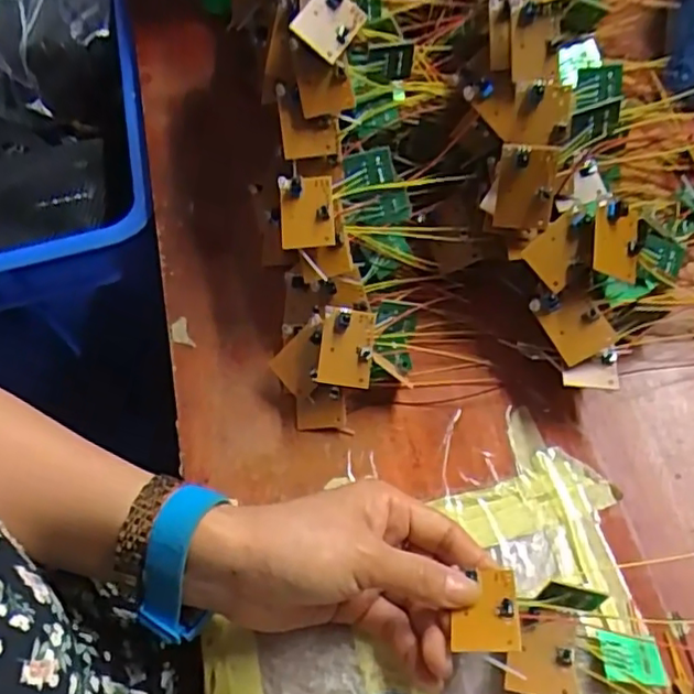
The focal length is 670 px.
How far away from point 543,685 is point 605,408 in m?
0.17

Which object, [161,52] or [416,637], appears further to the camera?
[161,52]

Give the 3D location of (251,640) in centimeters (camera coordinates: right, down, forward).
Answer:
(-4.9, 15.0, 34.4)

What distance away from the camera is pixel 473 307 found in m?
0.45

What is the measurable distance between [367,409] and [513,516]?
0.11 m

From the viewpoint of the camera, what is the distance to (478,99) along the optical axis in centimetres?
45.6

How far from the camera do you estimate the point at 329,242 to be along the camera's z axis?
402mm

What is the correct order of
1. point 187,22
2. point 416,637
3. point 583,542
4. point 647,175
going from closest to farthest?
1. point 416,637
2. point 583,542
3. point 647,175
4. point 187,22

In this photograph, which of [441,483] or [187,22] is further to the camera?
[187,22]

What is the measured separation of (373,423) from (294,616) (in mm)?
131

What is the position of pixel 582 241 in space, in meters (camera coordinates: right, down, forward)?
(0.135, -0.060, 0.387)

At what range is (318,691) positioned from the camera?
33.3 centimetres

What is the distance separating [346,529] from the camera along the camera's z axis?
0.31m

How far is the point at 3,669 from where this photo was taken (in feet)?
0.71

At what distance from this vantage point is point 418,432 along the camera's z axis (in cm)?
40.2

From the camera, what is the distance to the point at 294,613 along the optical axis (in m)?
0.31

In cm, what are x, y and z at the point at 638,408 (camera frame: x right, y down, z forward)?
(17.8, 3.7, 41.1)

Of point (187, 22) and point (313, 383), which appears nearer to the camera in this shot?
point (313, 383)

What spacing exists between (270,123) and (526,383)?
0.974 feet

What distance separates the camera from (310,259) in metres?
0.40

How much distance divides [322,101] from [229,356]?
0.573ft

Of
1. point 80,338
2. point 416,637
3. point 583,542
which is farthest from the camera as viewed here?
point 80,338

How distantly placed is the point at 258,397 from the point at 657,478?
240 millimetres
